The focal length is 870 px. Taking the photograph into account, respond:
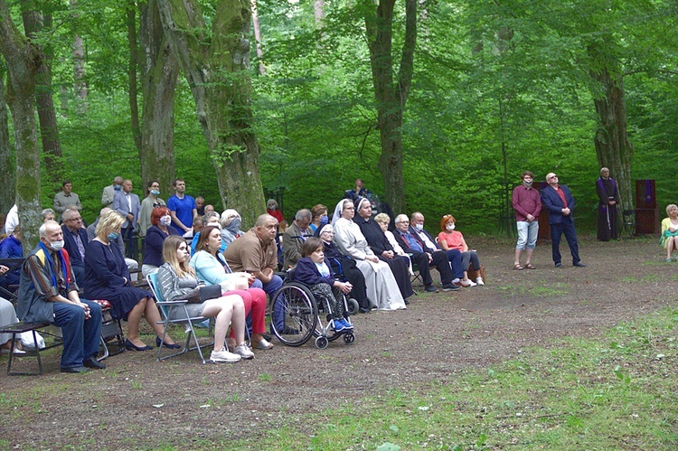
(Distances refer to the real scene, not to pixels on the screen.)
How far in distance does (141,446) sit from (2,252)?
6592 millimetres

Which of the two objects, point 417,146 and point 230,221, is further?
point 417,146

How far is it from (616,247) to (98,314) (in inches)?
537

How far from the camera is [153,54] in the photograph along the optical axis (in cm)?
1639

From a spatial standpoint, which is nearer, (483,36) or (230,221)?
(230,221)

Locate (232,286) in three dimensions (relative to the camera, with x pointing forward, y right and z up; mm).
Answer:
(8102, -988, -572)

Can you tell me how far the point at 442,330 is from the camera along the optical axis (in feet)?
29.2

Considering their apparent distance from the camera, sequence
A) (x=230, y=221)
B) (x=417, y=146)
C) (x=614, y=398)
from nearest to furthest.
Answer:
(x=614, y=398) → (x=230, y=221) → (x=417, y=146)

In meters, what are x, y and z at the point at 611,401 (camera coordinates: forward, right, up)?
(5.47, 1.71, -1.11)

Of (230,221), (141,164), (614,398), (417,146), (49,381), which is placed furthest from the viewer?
(417,146)

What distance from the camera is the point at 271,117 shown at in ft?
67.9

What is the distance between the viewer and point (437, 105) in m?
19.2

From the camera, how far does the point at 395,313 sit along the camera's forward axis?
1053cm

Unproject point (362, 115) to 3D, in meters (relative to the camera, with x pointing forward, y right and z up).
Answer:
(20.98, 0.58, 2.66)

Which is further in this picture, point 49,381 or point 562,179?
point 562,179

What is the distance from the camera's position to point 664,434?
4730 millimetres

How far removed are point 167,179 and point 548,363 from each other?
1072cm

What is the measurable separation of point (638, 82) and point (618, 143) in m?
3.41

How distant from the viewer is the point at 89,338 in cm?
758

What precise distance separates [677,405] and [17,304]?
5315 mm

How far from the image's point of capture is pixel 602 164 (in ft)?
70.3

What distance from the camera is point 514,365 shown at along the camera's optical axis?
22.4 feet

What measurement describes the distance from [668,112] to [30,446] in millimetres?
22267
